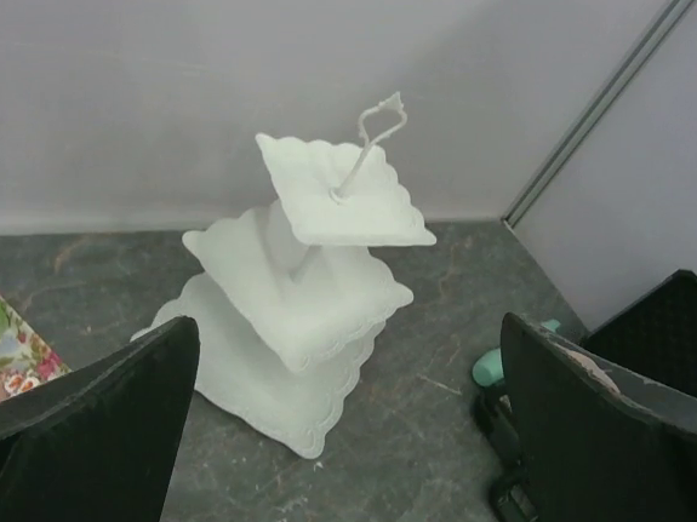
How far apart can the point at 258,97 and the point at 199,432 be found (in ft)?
1.34

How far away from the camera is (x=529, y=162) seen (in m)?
1.00

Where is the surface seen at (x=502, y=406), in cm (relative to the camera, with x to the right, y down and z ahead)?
(19.6, 18.5, 66.4)

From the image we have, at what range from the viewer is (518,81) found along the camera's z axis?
2.702ft

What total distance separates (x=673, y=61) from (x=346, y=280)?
662 millimetres

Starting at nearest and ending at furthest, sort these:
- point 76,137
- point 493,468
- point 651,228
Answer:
point 76,137
point 493,468
point 651,228

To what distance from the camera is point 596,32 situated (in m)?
0.81

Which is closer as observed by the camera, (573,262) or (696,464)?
(696,464)

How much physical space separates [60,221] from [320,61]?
1.288 ft

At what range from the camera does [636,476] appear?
0.252ft

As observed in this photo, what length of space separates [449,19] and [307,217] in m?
0.40

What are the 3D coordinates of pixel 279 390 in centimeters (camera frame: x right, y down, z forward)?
(-8.2, 15.4, 62.4)

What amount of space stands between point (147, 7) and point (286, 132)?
9.47 inches

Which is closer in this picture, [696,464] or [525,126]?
[696,464]

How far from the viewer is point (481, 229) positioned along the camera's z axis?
103.1 centimetres

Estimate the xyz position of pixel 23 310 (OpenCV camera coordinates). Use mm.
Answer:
(-362, 55, 584)

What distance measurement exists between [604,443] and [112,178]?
2.280ft

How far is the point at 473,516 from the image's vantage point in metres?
0.61

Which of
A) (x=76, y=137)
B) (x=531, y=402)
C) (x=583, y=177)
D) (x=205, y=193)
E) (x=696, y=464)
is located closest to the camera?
(x=696, y=464)

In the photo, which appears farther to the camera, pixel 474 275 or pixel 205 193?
pixel 474 275

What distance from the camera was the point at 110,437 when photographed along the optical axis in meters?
0.10

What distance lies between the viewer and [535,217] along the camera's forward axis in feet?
3.52

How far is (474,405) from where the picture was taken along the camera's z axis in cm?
72.0
